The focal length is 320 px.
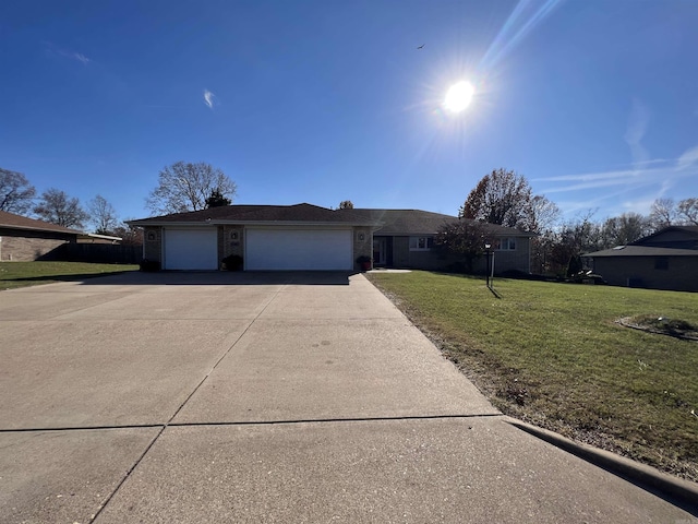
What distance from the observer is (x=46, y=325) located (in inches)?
230

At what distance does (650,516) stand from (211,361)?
4317 millimetres

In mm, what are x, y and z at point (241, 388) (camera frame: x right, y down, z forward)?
(-1170, 1372, 3443)

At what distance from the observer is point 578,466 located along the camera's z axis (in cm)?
230

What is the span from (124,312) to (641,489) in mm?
8444

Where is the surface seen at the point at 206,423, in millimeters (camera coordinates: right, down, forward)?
(-1247, 1409, 2770)

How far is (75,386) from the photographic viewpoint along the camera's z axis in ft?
11.4

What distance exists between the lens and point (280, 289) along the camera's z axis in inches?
411

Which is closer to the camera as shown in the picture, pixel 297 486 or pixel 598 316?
pixel 297 486

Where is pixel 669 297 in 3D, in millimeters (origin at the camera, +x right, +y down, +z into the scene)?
(11526, 1276, 11383)

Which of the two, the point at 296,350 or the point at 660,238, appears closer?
the point at 296,350

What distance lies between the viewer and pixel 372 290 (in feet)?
34.5

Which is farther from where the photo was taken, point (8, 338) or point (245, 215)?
point (245, 215)

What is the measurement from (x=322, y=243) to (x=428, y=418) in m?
14.2

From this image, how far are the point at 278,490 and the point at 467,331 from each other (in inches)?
169

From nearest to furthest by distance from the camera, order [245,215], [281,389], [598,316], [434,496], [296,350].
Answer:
[434,496] → [281,389] → [296,350] → [598,316] → [245,215]

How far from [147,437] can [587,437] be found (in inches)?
140

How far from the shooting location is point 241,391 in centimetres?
337

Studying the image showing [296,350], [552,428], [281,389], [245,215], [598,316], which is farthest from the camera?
[245,215]

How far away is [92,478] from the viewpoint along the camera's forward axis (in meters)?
2.13

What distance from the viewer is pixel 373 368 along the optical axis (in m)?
4.02

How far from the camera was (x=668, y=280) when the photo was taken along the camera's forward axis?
23.3 metres

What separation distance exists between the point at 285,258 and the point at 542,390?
14.4 metres
